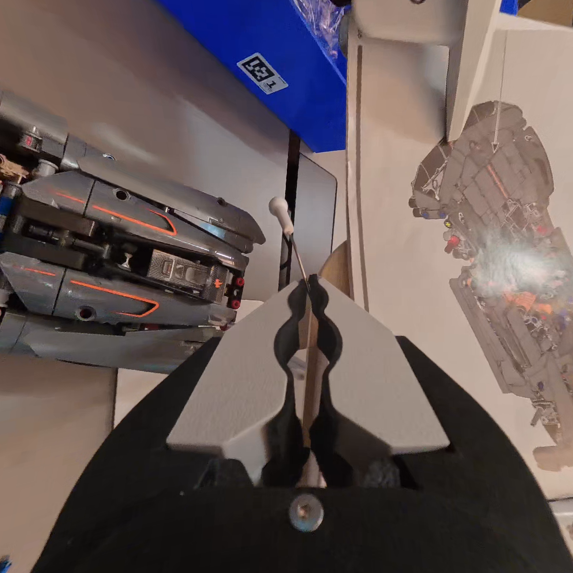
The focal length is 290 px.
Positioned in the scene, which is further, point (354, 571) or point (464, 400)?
point (464, 400)

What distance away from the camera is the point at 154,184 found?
0.18 meters

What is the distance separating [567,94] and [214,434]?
0.24m

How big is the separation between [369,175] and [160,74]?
0.20m

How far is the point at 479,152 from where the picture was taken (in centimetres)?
15.4

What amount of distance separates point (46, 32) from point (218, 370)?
245 millimetres

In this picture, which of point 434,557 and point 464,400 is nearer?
point 434,557

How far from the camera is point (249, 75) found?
295 millimetres

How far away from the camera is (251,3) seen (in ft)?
0.73

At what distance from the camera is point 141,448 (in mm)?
63

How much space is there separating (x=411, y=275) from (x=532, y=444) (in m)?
0.11

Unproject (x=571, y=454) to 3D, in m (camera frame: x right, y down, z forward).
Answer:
(0.153, 0.091, 0.140)

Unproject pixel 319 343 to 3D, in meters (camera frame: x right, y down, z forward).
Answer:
(0.013, 0.022, 0.109)

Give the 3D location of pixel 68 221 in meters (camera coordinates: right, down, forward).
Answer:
(-0.101, -0.029, 0.149)

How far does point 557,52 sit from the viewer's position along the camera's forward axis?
16.0cm

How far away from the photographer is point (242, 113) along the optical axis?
31.5 centimetres

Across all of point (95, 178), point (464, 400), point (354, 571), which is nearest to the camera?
point (354, 571)

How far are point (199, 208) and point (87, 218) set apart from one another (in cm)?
5.9

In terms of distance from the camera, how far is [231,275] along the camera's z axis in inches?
8.20

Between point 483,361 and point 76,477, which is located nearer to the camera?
point 483,361

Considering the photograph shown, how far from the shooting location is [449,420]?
6.4 cm

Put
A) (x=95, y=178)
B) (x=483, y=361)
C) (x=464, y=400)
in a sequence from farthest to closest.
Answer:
(x=95, y=178)
(x=483, y=361)
(x=464, y=400)

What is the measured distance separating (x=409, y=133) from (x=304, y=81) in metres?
0.17
